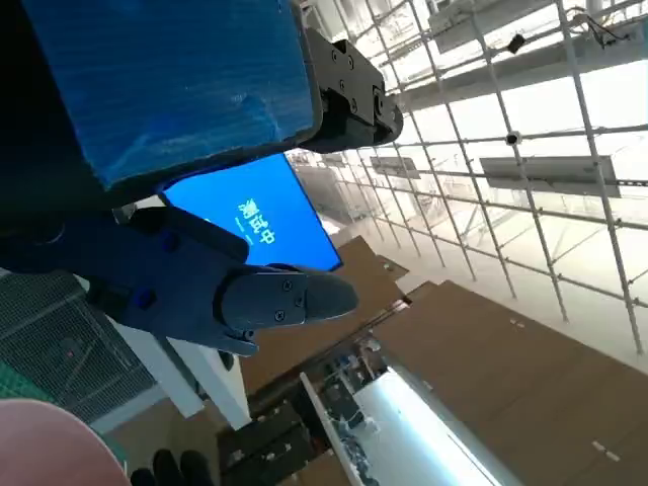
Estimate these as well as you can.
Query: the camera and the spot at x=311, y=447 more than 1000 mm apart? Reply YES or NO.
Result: YES
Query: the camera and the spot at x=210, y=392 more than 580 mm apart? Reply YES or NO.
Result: YES
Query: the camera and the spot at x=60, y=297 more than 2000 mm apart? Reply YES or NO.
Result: NO
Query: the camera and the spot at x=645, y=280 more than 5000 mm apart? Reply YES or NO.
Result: NO
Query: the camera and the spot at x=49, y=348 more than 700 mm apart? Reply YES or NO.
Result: YES
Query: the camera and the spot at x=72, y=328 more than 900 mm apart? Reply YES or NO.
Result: YES
